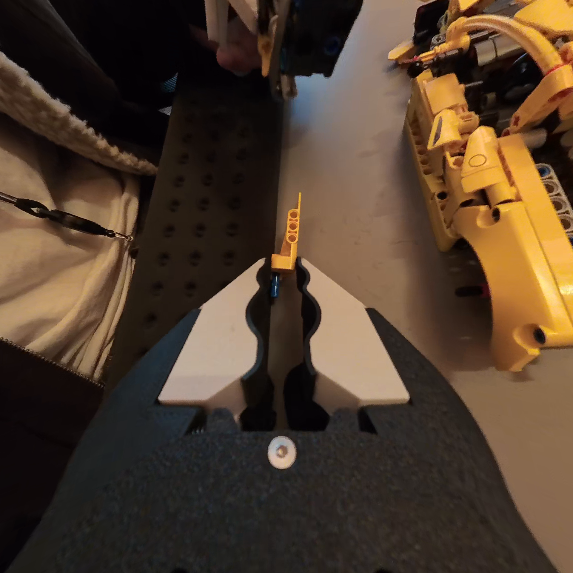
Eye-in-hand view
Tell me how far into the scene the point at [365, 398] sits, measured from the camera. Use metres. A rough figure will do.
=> Its depth is about 0.06 metres.
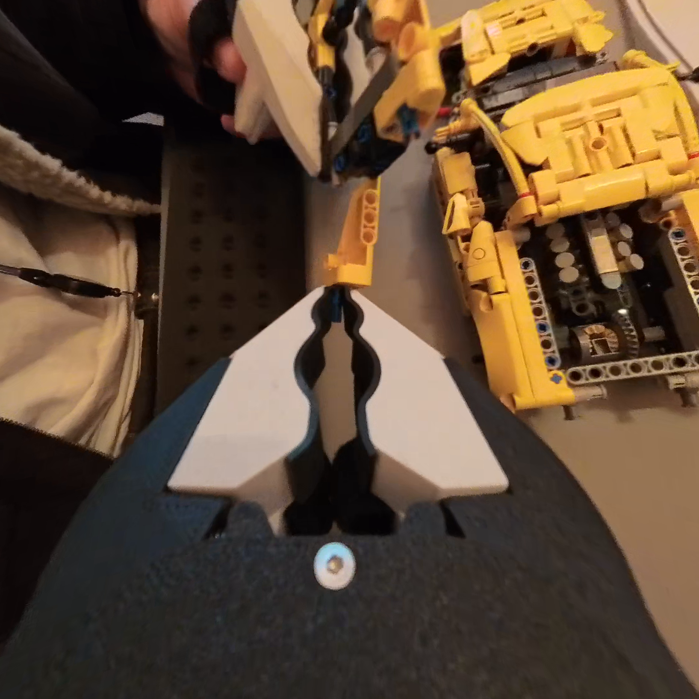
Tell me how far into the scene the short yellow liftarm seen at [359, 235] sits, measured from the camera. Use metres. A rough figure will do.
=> Its depth is about 0.13 metres.
